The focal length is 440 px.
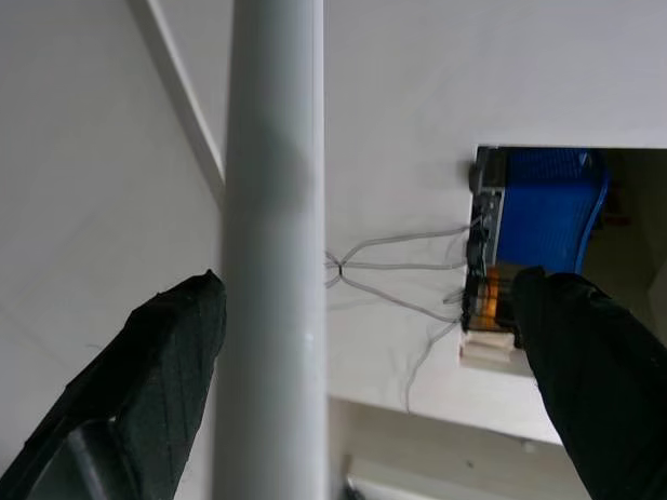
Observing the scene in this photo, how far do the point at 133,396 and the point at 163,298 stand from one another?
0.092 ft

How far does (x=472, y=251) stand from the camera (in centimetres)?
123.6

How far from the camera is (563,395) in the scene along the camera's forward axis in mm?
83

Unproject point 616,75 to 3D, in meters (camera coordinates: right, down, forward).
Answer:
(0.555, -0.343, 0.853)

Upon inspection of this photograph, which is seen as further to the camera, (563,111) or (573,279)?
(563,111)

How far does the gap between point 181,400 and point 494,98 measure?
1.000 m

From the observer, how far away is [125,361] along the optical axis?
66 mm

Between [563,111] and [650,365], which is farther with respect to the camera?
[563,111]

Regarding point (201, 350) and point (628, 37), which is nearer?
point (201, 350)

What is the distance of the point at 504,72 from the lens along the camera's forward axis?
898 mm

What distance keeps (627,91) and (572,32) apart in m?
0.166

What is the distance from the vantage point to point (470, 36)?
87.0cm

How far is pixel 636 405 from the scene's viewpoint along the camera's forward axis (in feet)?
0.210

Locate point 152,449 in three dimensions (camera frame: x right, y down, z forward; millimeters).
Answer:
(-28, 31, 68)

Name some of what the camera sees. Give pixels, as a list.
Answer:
- leg (271, 259)

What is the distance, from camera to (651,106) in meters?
0.871

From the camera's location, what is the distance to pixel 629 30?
80.9cm

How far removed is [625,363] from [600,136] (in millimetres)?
1042
